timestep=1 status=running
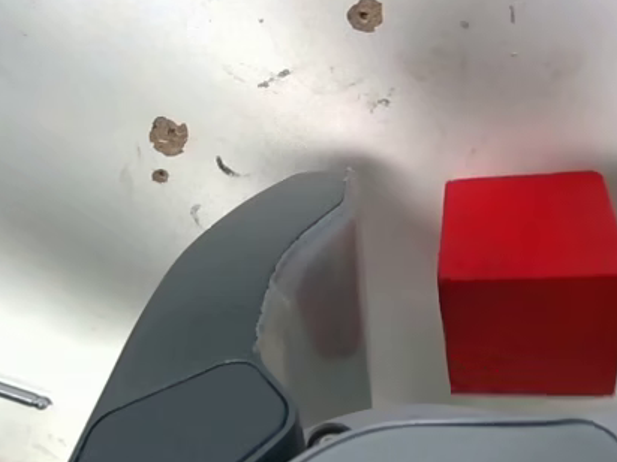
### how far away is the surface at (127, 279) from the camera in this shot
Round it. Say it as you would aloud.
twenty centimetres

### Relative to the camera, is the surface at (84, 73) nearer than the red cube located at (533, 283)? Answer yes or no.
no

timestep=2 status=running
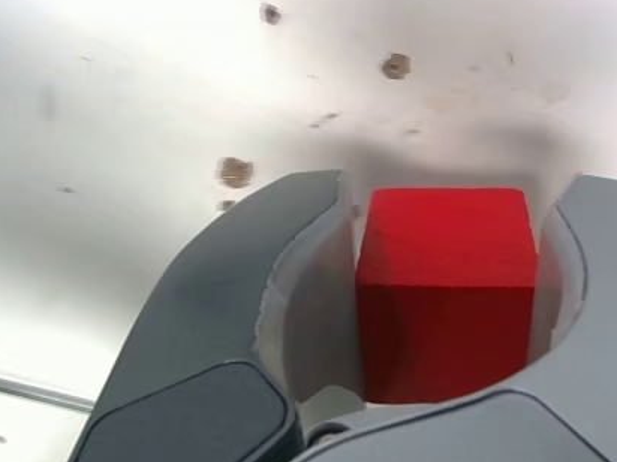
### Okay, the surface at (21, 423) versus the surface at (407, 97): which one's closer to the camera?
the surface at (407, 97)

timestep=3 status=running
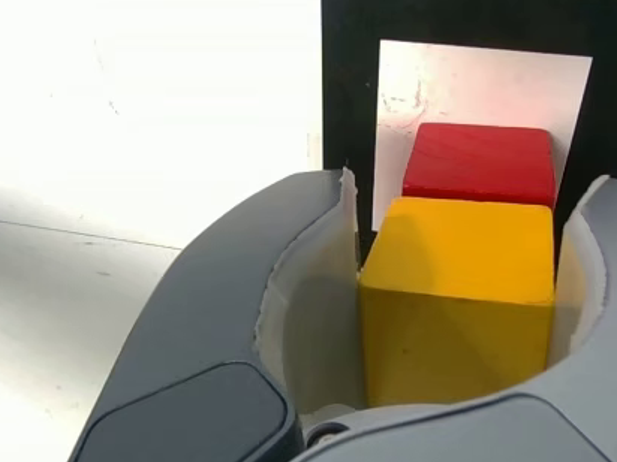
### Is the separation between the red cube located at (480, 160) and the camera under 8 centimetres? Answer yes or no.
no

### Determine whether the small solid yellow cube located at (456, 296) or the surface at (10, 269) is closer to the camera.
the small solid yellow cube located at (456, 296)

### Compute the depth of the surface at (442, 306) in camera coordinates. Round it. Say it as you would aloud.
twelve centimetres

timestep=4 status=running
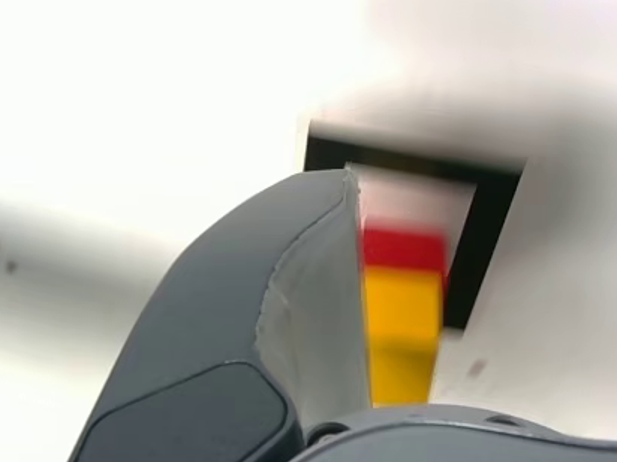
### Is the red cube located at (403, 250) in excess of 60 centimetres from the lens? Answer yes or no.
no

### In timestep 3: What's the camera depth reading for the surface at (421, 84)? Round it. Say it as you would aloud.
eighteen centimetres

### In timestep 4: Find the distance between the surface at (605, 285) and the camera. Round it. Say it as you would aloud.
twenty-eight centimetres

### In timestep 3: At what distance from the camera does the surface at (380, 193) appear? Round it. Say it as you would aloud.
twenty centimetres

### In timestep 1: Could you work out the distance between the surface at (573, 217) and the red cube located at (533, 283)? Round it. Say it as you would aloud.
two centimetres

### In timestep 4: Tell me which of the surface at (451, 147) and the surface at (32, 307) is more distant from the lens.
the surface at (32, 307)

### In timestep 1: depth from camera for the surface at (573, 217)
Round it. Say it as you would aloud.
thirteen centimetres

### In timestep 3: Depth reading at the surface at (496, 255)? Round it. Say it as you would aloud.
twelve centimetres

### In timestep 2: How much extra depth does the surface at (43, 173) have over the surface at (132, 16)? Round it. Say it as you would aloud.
four centimetres

